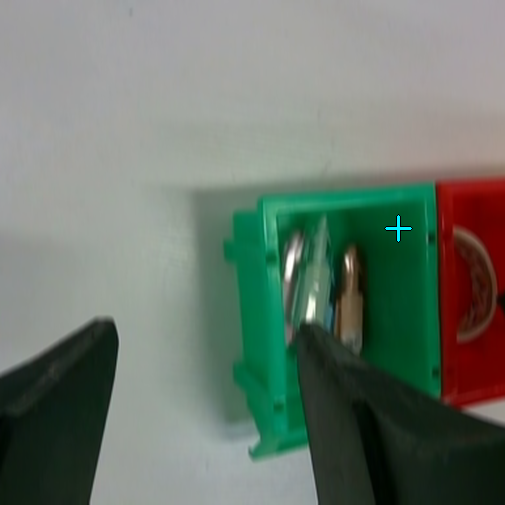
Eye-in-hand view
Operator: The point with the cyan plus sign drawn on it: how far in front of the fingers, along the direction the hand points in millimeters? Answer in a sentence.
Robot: The point with the cyan plus sign drawn on it: 153mm.
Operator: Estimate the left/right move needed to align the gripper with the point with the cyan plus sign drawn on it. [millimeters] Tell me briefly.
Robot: Estimate: 120mm to the right.
